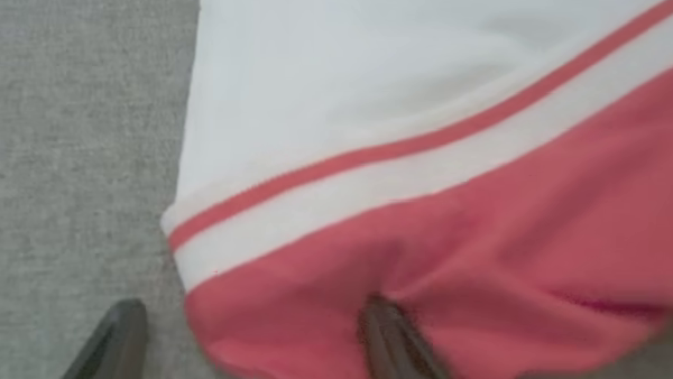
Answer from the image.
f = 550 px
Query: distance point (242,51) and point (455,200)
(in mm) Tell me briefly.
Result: The 3D distance between point (242,51) and point (455,200) comes to 60 mm.
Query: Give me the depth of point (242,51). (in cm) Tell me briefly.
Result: Point (242,51) lies at roughly 12.8 cm from the camera.
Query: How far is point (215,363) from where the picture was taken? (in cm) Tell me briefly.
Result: Point (215,363) lies at roughly 9.0 cm from the camera.
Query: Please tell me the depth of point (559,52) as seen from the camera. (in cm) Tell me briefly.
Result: Relative to the camera, point (559,52) sits at a depth of 12.4 cm.
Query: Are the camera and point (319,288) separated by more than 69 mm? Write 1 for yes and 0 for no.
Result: 1
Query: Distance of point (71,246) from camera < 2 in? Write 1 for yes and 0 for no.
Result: 0
